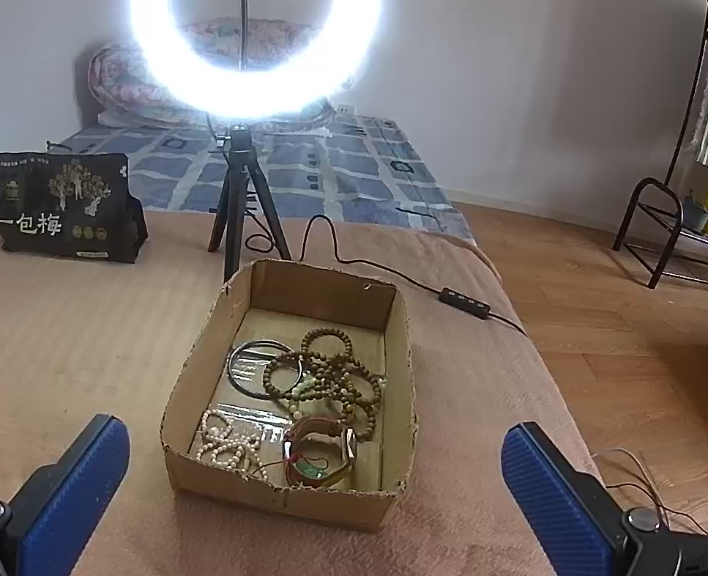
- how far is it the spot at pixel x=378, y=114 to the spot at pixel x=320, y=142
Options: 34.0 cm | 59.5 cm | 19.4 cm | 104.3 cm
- 59.5 cm
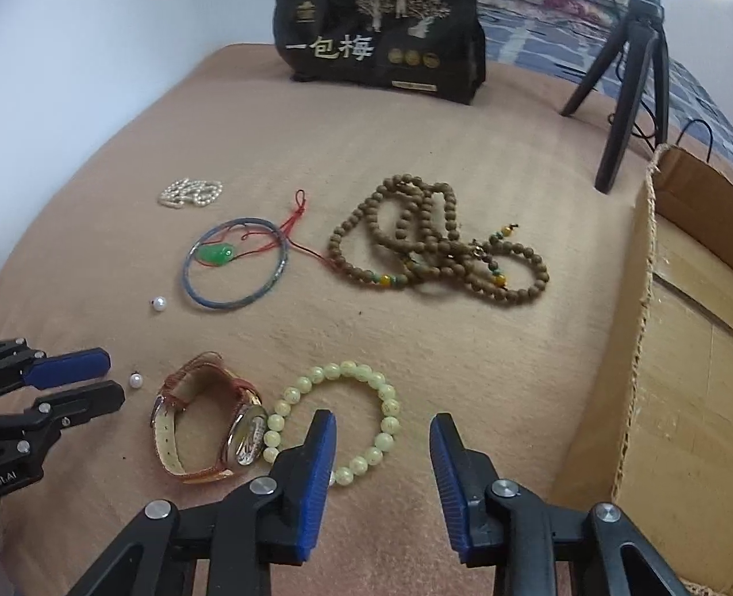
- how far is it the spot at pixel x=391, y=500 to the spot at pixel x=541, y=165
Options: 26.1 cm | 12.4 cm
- 26.1 cm
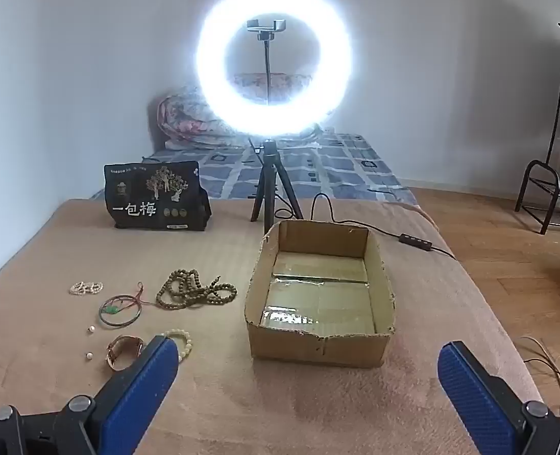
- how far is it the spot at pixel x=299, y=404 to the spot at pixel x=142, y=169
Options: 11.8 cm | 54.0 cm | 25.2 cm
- 54.0 cm
